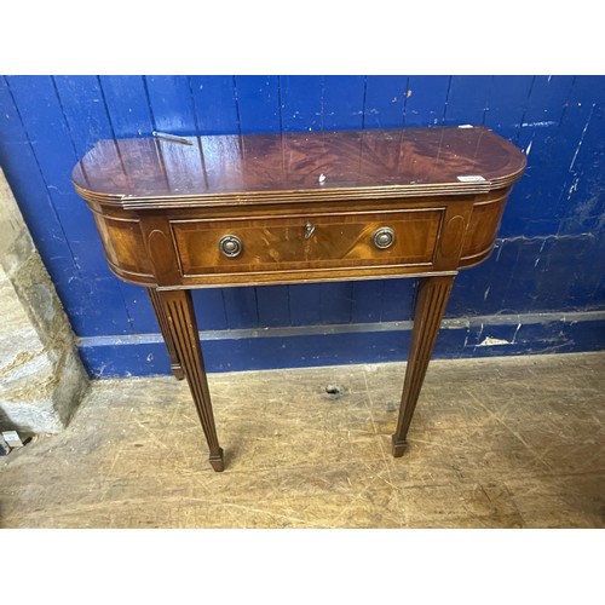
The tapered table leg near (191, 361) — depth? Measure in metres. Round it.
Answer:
1.4 metres
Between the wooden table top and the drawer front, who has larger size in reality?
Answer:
the wooden table top
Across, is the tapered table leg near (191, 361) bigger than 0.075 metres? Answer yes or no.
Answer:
no
